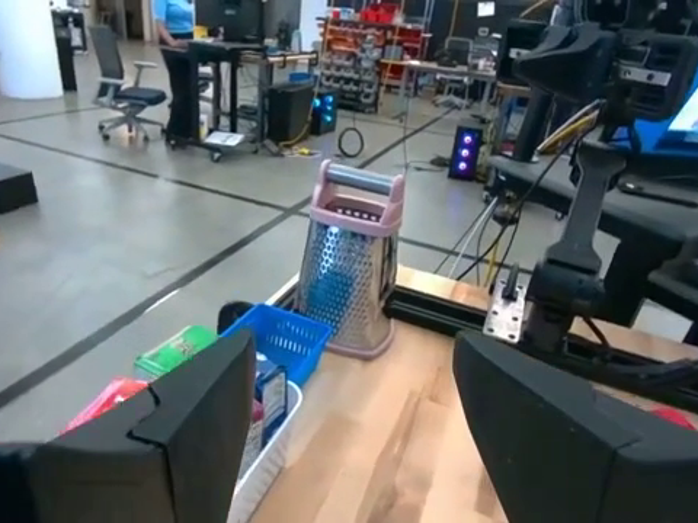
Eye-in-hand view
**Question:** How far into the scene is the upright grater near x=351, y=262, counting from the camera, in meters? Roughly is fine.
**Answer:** Somewhere near 0.62 meters.

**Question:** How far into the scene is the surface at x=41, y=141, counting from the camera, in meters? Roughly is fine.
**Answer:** Somewhere near 4.08 meters.

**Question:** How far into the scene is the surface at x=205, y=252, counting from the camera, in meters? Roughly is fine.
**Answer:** Somewhere near 2.65 meters.

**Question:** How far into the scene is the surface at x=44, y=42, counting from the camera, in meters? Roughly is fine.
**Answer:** Somewhere near 4.99 meters.

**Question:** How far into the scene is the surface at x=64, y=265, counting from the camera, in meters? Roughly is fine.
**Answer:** Somewhere near 2.35 meters.

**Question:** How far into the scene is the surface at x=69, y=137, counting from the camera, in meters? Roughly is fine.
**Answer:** Somewhere near 4.25 meters.

